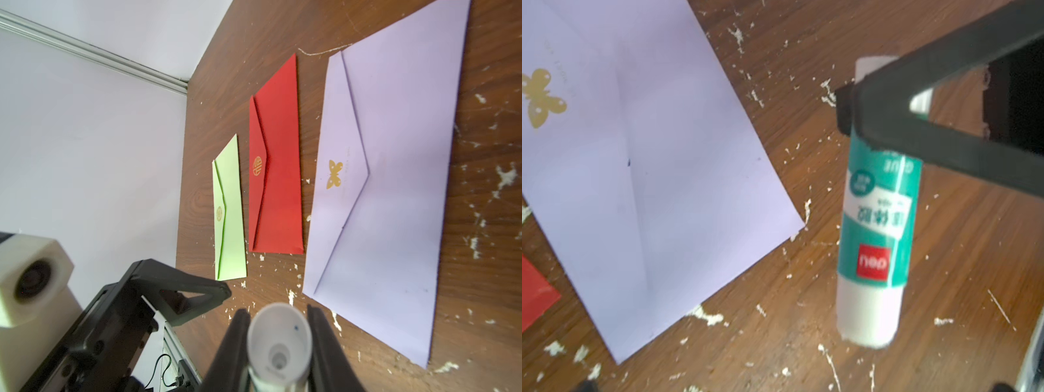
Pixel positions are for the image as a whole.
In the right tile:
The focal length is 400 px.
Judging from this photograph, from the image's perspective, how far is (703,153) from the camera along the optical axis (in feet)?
0.67

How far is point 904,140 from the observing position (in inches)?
4.25

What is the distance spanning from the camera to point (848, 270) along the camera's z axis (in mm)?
130

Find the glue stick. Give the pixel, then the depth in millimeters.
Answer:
[873,234], 123 millimeters

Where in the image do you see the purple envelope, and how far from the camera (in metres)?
[565, 73], 0.179 metres

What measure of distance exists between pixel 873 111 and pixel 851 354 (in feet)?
0.52

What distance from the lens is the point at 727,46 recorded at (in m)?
0.23

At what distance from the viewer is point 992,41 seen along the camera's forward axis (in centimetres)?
9.9

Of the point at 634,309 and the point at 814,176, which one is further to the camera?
the point at 814,176

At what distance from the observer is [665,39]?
0.673 feet

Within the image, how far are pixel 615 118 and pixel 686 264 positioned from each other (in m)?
0.07

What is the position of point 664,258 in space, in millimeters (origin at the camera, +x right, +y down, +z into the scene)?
(-53, 26, 185)

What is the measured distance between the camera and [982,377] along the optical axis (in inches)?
10.82

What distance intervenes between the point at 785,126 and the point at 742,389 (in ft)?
0.42

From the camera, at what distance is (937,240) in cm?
28.0

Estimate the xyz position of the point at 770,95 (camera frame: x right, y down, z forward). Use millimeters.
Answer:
(-8, -55, 232)

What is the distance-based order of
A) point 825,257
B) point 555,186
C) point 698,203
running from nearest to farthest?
point 555,186, point 698,203, point 825,257

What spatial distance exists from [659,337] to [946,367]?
18.2 cm

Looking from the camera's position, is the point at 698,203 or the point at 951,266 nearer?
the point at 698,203
